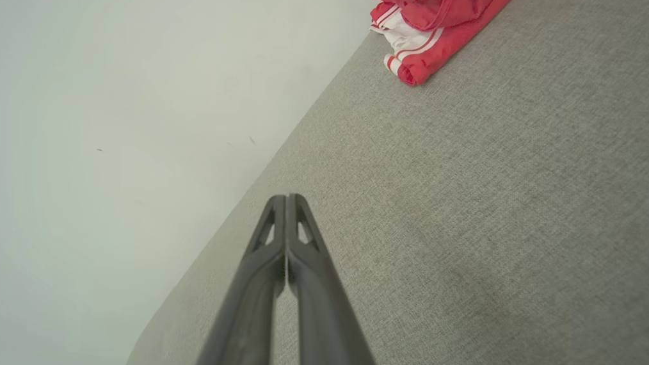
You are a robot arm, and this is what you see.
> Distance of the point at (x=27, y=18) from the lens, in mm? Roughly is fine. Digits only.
477
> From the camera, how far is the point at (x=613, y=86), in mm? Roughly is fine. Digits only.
162
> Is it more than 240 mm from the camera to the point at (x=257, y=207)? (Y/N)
Y
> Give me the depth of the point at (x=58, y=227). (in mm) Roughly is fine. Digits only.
647
